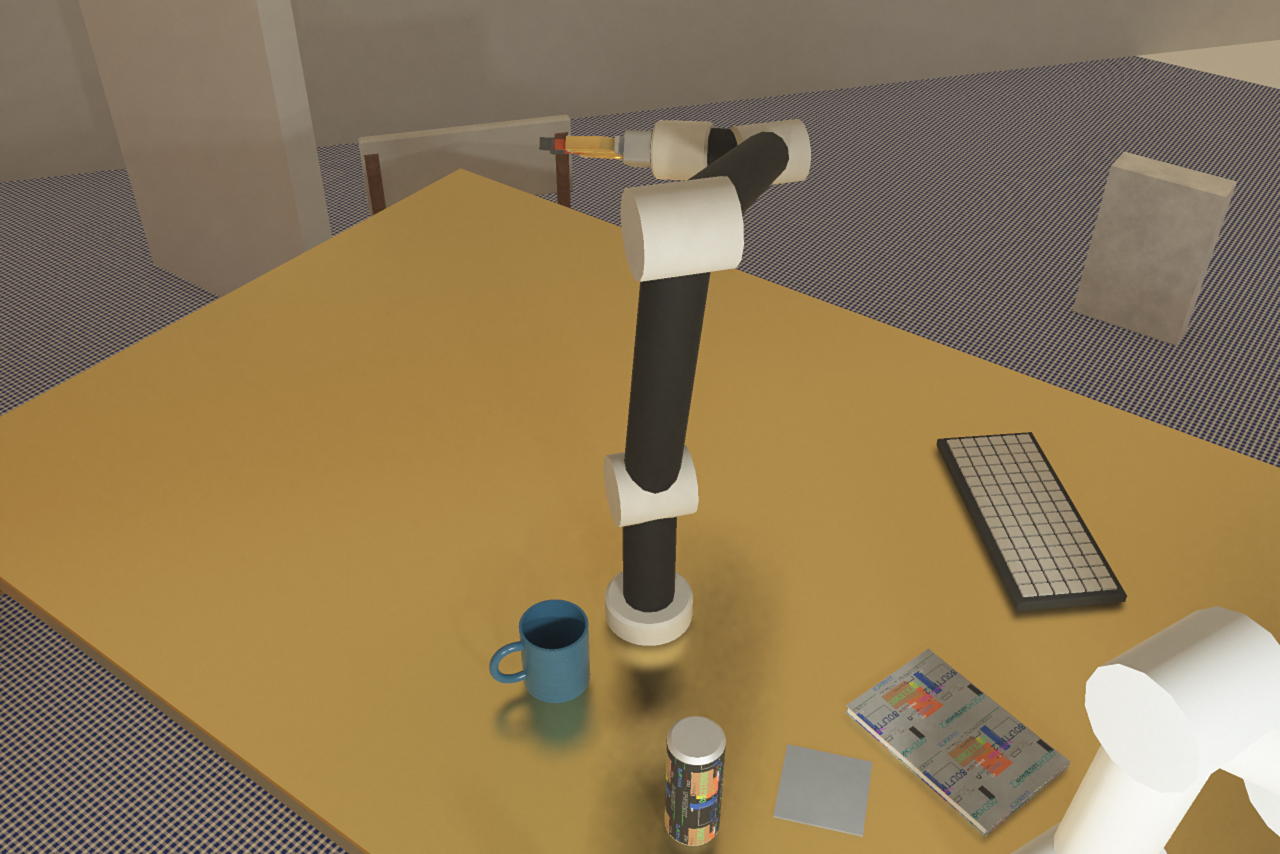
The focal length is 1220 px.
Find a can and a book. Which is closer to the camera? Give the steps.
Can: pixel (694, 779), depth: about 108.4 cm
Book: pixel (957, 740), depth: about 123.6 cm
Comparison: 108.4 < 123.6
Closer: can
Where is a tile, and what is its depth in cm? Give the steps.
Position in the image: (823, 790)
Endpoints: (780, 781), (867, 799)
Apparent span = sqrt((867 - 780)^2 + (799 - 781)^2) = 89 px
Real span: about 8.6 cm
Depth = focal length * real span / apparent span = 1220 * 8.6 / 89 = 117.9 cm
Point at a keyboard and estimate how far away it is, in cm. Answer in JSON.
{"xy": [1029, 523], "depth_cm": 147.9}
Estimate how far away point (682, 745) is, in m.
1.081
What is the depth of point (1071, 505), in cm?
150.9
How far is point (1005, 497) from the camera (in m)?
1.518
